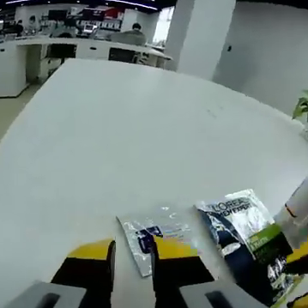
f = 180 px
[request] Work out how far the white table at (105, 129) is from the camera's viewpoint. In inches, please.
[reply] 10.4in.
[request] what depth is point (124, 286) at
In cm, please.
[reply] 10.5cm.
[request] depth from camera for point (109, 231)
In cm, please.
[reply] 14.0cm.
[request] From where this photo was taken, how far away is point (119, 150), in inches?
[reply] 9.1in.
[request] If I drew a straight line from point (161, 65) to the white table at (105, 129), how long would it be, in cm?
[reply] 246.9cm.
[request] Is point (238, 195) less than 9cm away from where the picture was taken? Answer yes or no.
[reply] No.
